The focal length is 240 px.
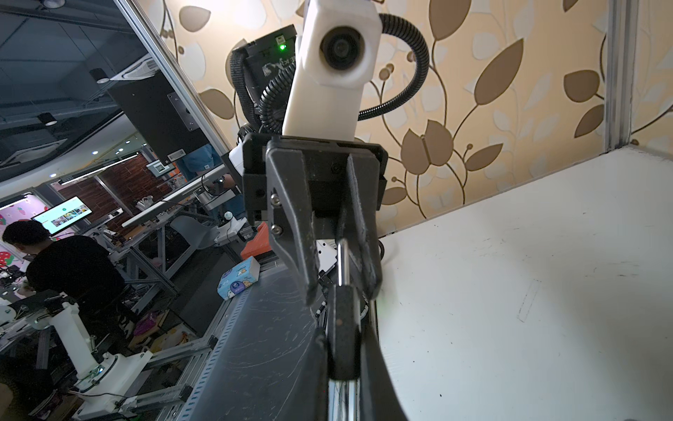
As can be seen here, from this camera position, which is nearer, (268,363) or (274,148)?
(274,148)

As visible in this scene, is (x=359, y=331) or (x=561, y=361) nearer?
(x=359, y=331)

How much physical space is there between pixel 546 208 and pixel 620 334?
0.297m

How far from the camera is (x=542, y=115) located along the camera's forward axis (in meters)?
0.646

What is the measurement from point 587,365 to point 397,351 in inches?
10.76

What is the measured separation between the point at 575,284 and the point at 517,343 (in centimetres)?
14.8

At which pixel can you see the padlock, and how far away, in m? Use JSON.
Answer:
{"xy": [340, 328], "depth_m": 0.086}

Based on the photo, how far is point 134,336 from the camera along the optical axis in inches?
80.95

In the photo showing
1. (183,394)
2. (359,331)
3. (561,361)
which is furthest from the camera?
(183,394)

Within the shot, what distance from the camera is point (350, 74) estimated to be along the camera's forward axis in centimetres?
12.9

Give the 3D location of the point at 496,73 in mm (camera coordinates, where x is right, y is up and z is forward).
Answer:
(390, 315, 607)

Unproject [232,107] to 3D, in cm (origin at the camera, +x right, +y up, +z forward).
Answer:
(-32.3, 26.0, 67.5)

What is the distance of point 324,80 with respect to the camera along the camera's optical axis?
129mm

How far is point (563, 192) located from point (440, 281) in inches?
14.82

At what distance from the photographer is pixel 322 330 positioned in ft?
0.289

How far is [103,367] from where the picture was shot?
68.4cm

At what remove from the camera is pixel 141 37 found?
0.589 m

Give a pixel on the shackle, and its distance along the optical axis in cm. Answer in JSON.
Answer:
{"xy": [342, 262], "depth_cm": 10.8}

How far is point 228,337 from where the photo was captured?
0.701 m
